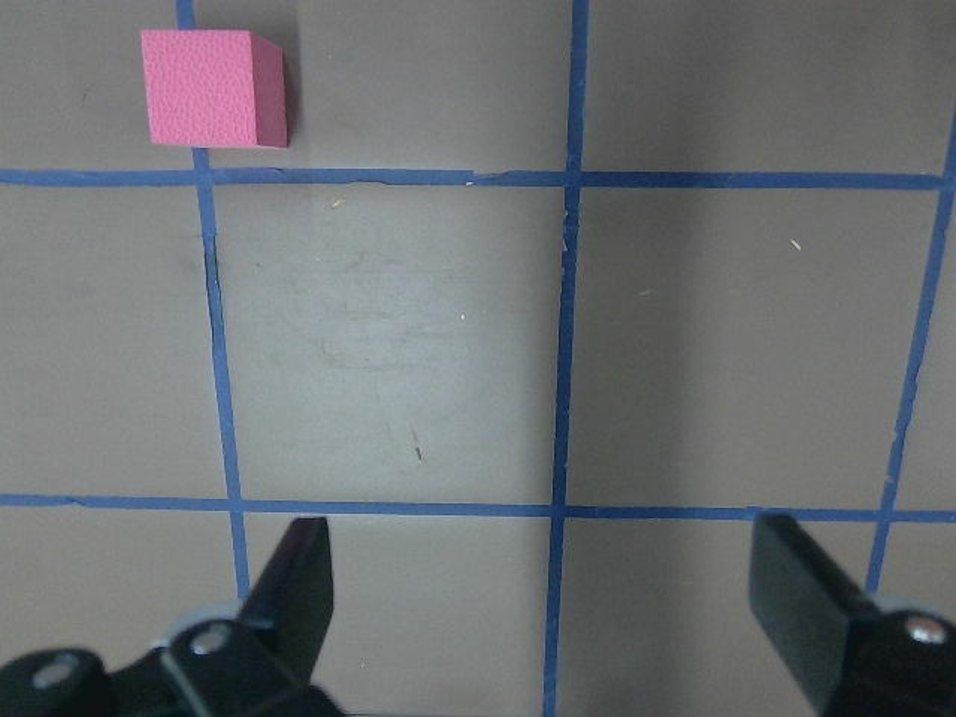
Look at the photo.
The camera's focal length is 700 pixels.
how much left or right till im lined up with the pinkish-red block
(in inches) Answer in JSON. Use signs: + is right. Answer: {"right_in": -6.6}
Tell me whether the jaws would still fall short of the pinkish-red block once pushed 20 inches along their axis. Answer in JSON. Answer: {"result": false}
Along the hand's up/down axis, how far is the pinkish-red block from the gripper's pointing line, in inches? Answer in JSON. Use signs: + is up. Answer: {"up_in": 5.5}
